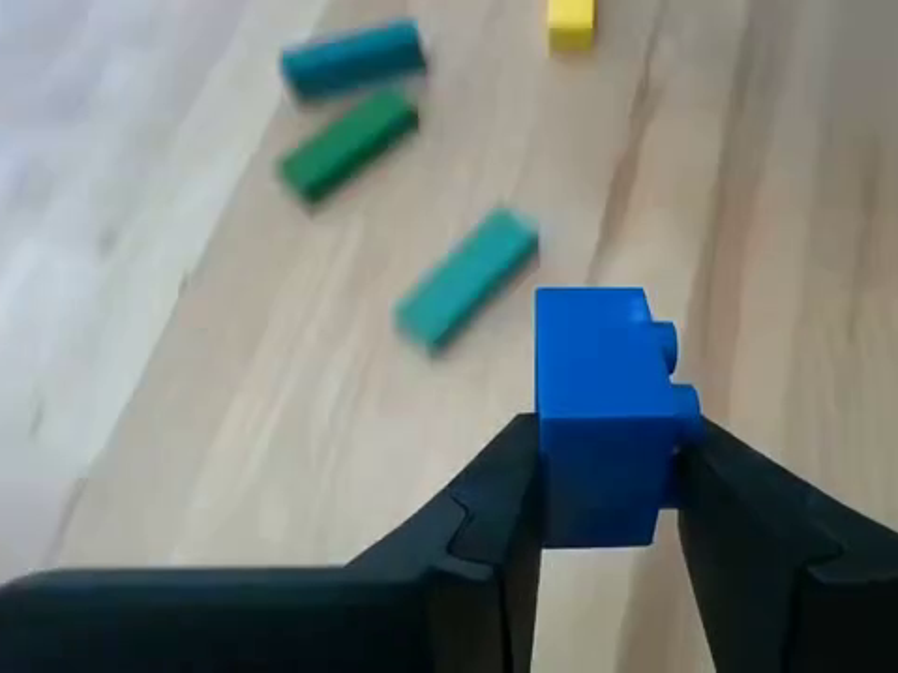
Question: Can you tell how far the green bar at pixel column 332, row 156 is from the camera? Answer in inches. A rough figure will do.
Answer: Roughly 12 in

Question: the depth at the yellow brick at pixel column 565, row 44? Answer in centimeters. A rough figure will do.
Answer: Roughly 33 cm

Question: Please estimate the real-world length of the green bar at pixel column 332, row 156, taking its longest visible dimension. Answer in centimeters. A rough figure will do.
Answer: Roughly 7 cm

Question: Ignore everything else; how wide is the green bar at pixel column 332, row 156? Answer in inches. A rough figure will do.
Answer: Roughly 1 in

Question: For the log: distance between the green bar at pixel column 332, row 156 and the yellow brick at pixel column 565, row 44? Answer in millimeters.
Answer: Roughly 138 mm

